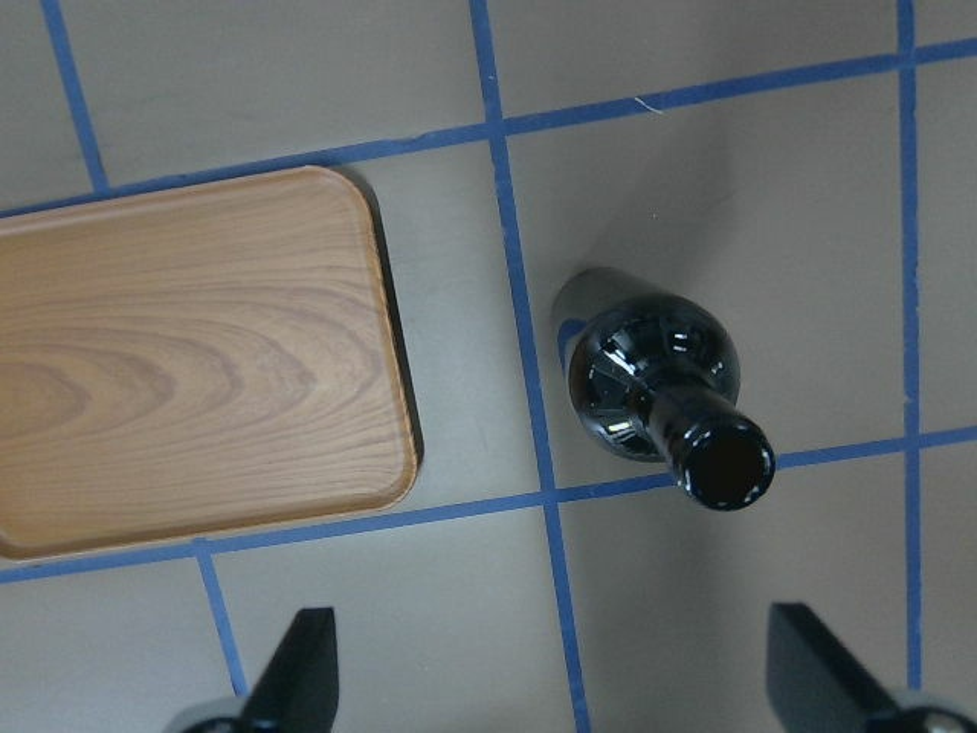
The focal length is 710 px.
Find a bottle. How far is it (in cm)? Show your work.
Location: (649, 362)
Edge pixels: (625, 457), (708, 313)
Size in pixels = sqrt((708 - 625)^2 + (457 - 313)^2) = 166 px
True size ≈ 6.9 cm
Depth = focal length * true size / size in pixels = 710 * 6.9 / 166 = 29.5 cm
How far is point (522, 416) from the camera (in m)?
0.467
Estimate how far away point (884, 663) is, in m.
0.511
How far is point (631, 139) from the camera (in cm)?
42.4
